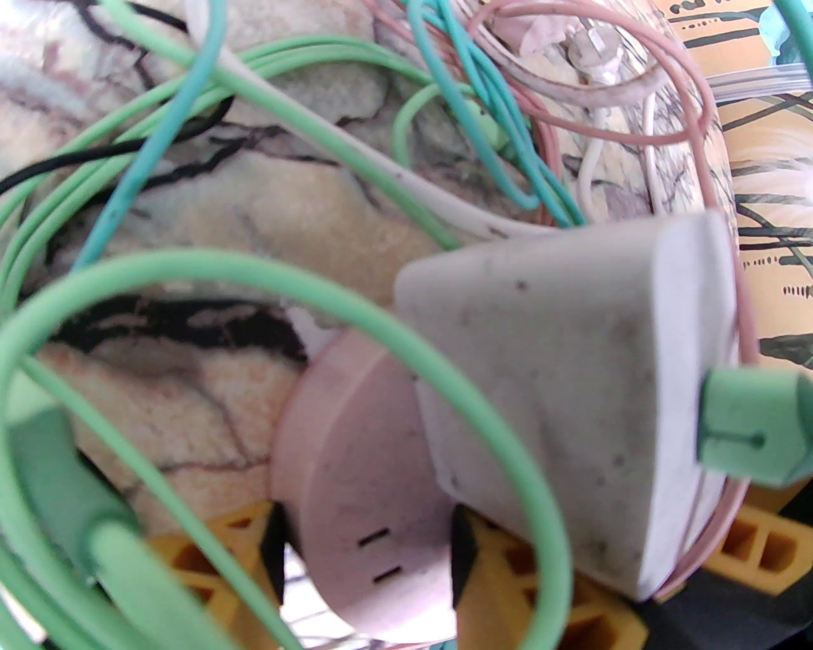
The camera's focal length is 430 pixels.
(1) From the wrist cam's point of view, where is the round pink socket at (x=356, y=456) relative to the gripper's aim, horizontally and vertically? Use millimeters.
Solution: right by 2 millimeters / up by 17 millimeters
